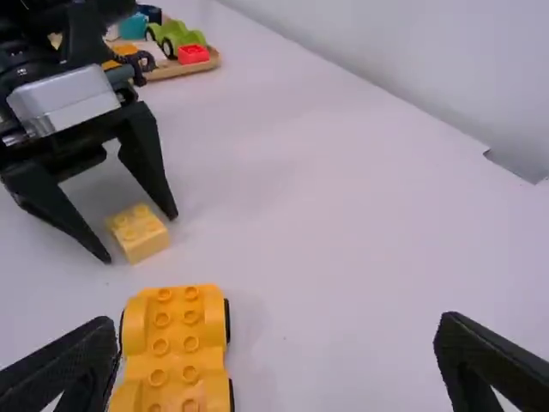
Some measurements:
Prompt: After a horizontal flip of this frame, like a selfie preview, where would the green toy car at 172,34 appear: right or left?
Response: right

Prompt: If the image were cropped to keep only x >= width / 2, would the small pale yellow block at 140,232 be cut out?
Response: yes

